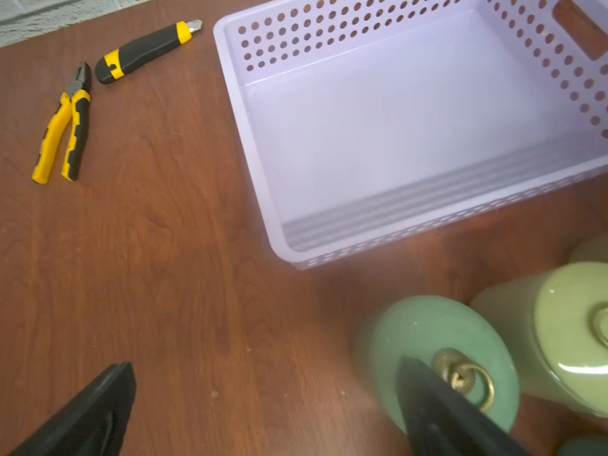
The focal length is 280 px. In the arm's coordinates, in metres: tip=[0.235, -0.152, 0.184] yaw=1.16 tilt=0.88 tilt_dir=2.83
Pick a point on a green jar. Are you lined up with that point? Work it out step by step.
Green jar: at (585, 322)
Spot straight below the gripper: (291, 351)
Error right in the picture ≈ 0.167 m
Error up in the picture ≈ 0.016 m
Picture right, in the arm's axes = (cos(yaw), sin(yaw)) = (cos(1.16), sin(1.16)) = (0.399, 0.917)
Picture up, in the arm's axes = (-sin(yaw), cos(yaw)) = (-0.917, 0.399)
Move = error right * picture right + error up * picture up = 0.167 * (0.399, 0.917) + 0.016 * (-0.917, 0.399) = (0.052, 0.160) m
New position = tip + move = (0.235, -0.152) + (0.052, 0.160) = (0.287, 0.008) m
Distance to move = sqrt(0.052^2 + 0.160^2) = 0.168 m
Lined up (within 0.02 m)? 0.168 >= 0.02, so no
